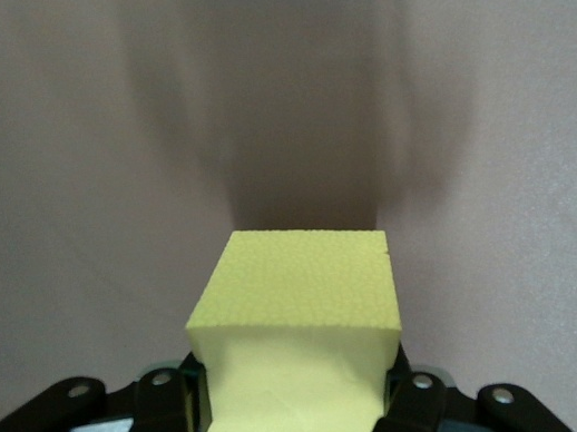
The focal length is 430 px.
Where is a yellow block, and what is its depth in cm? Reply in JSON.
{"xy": [294, 326], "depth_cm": 11.6}
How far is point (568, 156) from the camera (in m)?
0.161
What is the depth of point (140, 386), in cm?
11.0
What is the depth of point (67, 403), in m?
0.101
